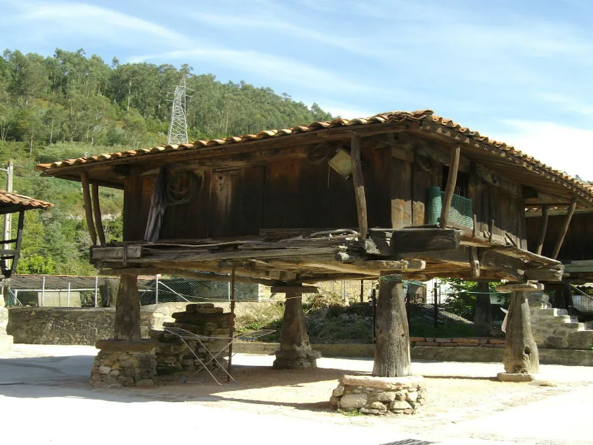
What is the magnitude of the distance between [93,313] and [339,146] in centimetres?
1383

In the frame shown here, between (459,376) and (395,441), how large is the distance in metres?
6.56

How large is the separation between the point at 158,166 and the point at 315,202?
123 inches

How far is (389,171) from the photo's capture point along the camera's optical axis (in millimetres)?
9026

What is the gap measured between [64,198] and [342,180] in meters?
49.8

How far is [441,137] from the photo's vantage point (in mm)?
8620

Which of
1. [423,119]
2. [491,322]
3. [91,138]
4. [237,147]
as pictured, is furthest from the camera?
[91,138]

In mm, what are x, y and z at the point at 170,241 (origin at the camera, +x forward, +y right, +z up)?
(11103, -2028, -308)

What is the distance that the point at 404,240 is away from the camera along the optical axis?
902 cm

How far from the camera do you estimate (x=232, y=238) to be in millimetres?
10493

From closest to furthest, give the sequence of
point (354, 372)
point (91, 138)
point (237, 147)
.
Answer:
point (237, 147) < point (354, 372) < point (91, 138)

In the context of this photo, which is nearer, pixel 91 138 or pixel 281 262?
pixel 281 262

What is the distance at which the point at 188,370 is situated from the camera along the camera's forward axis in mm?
13304

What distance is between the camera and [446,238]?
8.83 m

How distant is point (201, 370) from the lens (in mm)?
13378

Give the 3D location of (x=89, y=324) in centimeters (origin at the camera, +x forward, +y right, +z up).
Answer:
(2083, -619, -305)

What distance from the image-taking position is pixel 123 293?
11736 millimetres

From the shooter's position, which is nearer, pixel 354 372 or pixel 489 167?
pixel 489 167

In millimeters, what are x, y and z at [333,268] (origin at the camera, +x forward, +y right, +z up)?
(11093, 596, -751)

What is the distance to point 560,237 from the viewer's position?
13.4 meters

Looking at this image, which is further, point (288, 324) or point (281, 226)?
point (288, 324)

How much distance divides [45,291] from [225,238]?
549 inches

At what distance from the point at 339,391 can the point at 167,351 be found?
5.36 m
